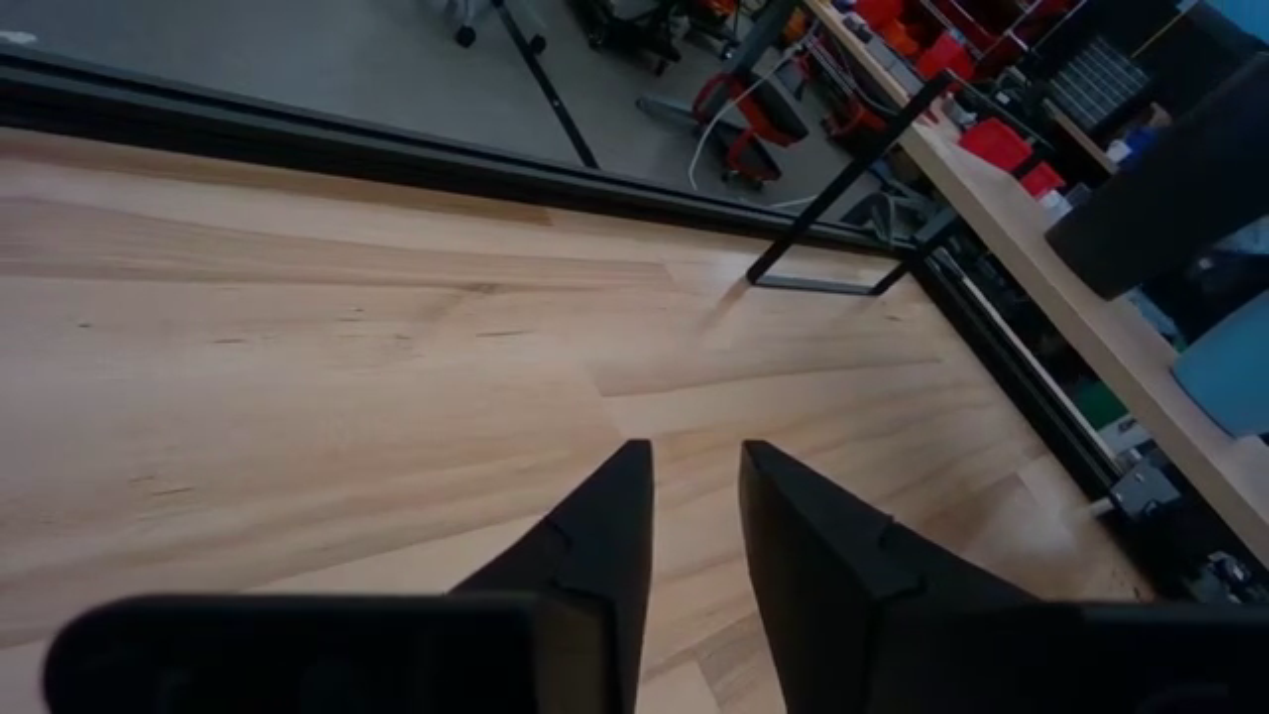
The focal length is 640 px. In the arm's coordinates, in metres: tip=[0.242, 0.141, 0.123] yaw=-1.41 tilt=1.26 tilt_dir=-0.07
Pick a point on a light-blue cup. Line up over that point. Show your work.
Light-blue cup: pixel (1222, 365)
Spot straight below the gripper: (404, 713)
Offset right in the picture ≈ 0.341 m
Offset up in the picture ≈ 0.194 m
Picture right, in the arm's axes = (cos(yaw), sin(yaw)) = (cos(-1.41), sin(-1.41)) = (0.160, -0.987)
Picture up, in the arm's axes = (-sin(yaw), cos(yaw)) = (0.987, 0.160)
Move = offset right · picture right + offset up · picture up = 0.341 · (0.160, -0.987) + 0.194 · (0.987, 0.160) = (0.246, -0.306) m
Goal = tip + move = (0.242, 0.141) + (0.246, -0.306) = (0.488, -0.165) m
Distance to move = √(0.246² + (-0.306)²) = 0.393 m
Already lined up (within 0.02 m)? 0.393 ≥ 0.02, so no
